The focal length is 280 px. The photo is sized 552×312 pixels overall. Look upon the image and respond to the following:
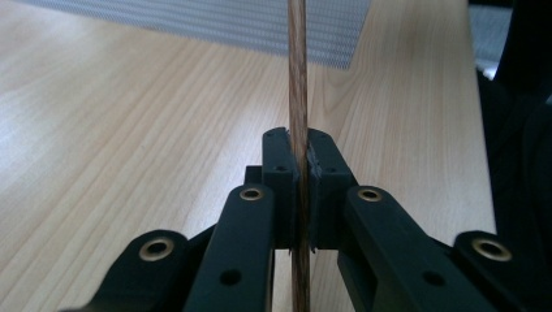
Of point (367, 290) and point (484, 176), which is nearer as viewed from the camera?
point (367, 290)

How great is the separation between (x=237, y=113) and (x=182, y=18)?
0.134 metres

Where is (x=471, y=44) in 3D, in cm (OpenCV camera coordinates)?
(16.0, -9.1, 22.9)

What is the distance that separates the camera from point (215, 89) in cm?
20.8

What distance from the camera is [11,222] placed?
0.153 meters

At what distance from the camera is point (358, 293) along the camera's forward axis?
6.9 cm

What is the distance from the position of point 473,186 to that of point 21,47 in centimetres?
36.0

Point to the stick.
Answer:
(297, 98)

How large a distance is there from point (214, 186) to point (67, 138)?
0.109 m

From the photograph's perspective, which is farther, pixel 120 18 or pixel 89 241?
pixel 120 18

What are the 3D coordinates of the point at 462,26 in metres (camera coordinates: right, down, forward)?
(0.162, -0.113, 0.243)

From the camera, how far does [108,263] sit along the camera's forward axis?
0.140m

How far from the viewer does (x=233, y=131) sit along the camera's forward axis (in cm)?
18.5

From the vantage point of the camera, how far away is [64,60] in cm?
23.1

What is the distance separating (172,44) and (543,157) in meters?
0.303

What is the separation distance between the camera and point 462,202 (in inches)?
6.02

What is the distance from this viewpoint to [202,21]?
25.8cm
